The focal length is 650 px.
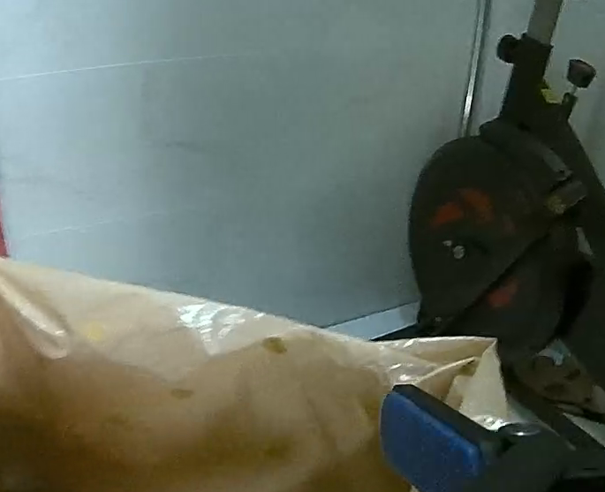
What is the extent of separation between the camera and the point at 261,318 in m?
0.28

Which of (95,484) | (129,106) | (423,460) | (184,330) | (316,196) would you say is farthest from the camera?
(316,196)

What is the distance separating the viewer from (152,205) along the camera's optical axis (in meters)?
1.23

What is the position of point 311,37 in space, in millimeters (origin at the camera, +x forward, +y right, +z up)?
(1280, 27, 415)

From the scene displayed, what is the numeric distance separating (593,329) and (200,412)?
100.8cm

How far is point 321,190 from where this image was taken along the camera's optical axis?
1.42 m

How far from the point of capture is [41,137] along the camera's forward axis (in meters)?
1.06

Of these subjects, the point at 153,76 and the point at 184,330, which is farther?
the point at 153,76

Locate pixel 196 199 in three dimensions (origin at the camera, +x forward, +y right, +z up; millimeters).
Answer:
(1271, -205, 91)

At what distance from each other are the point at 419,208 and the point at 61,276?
47.69 inches

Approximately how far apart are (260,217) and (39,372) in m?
1.05

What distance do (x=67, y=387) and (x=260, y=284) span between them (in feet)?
3.64

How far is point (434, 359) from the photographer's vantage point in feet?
0.87

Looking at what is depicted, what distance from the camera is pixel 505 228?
1.22 meters

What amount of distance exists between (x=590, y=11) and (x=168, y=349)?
127.7 cm

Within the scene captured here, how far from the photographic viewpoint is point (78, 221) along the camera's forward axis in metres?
1.15

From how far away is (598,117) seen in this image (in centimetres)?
128.7

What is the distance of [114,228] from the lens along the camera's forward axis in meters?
1.20

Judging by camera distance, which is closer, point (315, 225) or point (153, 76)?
point (153, 76)

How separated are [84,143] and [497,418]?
103.0 centimetres

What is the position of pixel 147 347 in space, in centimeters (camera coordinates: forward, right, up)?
(29.5, -7.0, -4.7)

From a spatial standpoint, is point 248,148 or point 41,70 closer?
point 41,70

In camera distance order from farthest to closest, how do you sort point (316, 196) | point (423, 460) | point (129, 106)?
point (316, 196) → point (129, 106) → point (423, 460)
